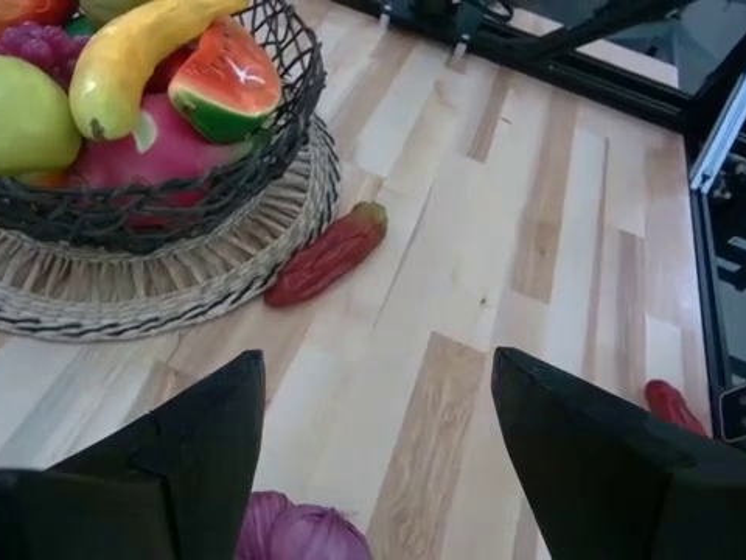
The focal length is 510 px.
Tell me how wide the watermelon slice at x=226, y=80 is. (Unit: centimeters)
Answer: 6.3 cm
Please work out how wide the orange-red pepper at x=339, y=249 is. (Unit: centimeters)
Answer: 3.4 cm
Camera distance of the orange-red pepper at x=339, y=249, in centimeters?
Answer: 40.1 cm
